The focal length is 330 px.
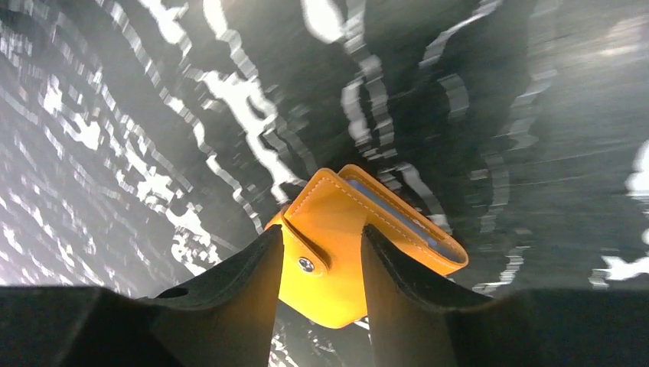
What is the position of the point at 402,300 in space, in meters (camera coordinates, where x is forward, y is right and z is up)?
(0.074, 0.017, -0.025)

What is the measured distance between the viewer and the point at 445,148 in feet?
0.426

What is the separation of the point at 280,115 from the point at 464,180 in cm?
8.3

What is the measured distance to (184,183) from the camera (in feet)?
0.674

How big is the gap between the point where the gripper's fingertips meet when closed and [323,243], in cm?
1.6

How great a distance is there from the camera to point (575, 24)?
9.2cm

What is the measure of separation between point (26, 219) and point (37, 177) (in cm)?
11.3

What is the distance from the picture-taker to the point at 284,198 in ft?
0.595

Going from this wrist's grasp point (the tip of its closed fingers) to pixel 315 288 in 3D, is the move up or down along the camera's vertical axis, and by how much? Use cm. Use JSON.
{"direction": "down", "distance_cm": 3.7}

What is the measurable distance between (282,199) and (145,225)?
0.144 meters

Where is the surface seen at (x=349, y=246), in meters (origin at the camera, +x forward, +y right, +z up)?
(0.158, 0.012, -0.028)

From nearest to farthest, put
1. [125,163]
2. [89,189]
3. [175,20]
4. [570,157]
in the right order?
1. [570,157]
2. [175,20]
3. [125,163]
4. [89,189]

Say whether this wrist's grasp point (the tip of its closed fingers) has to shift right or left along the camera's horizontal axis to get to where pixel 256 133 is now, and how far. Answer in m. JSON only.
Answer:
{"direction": "left", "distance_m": 0.031}

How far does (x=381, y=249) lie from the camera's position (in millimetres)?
109

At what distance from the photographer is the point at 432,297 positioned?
2.71 inches

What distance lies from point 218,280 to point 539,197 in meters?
0.121

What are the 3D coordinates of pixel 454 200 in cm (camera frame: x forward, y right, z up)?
(14.3, 5.6, -0.6)

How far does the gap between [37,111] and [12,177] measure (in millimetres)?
129

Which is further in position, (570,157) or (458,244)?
(458,244)

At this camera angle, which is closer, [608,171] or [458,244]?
[608,171]

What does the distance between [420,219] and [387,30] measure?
3.15 inches

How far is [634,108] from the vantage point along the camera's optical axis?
100 millimetres

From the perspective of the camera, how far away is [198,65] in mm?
147

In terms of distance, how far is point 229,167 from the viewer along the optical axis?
18.2 cm

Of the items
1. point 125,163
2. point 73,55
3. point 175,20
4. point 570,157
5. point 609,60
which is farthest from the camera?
point 125,163

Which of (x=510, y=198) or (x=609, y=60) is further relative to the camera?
(x=510, y=198)

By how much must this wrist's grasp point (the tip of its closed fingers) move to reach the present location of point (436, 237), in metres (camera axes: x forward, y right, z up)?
(0.001, 0.053, -0.004)
